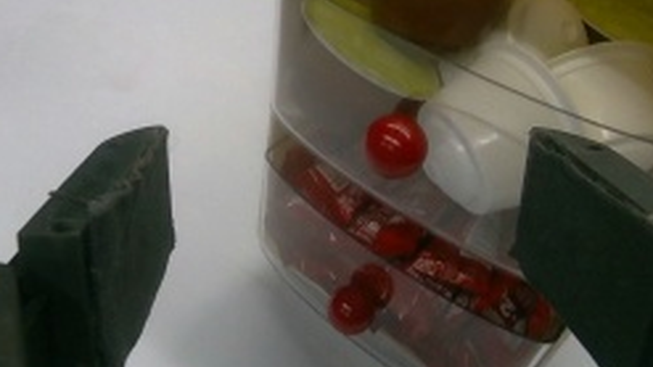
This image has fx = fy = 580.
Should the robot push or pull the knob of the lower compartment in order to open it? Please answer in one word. Pull
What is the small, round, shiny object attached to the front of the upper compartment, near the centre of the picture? A red knob
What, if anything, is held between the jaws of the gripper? The gripper is not holding anything between its jaws.
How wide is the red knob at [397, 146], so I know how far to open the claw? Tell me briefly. A grasp on the red knob at [397, 146] requires a jaw opening of about 0.6 inches.
